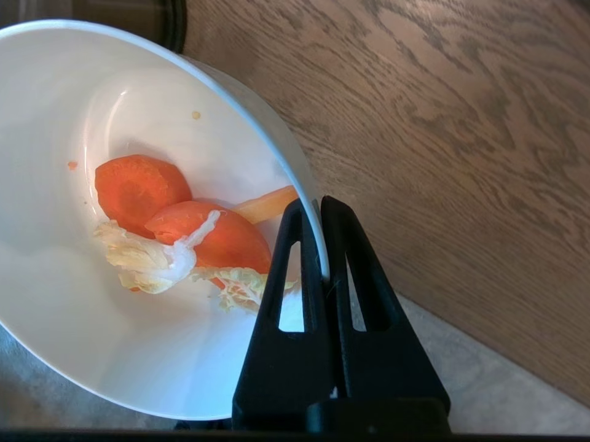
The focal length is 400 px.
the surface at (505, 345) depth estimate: 65.0 centimetres.
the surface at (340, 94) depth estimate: 50.9 centimetres.
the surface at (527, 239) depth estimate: 56.9 centimetres.
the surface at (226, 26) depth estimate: 48.9 centimetres.
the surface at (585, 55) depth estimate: 46.3 centimetres.
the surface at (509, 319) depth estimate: 62.9 centimetres.
